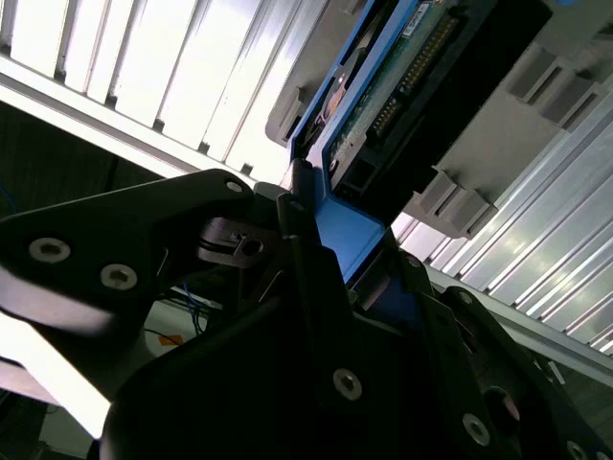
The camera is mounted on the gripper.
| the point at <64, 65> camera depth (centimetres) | 28.8 |
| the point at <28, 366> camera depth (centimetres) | 7.0 |
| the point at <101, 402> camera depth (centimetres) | 6.1 |
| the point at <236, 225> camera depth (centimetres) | 10.5 |
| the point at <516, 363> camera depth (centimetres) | 9.9 |
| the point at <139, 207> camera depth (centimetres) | 8.7 |
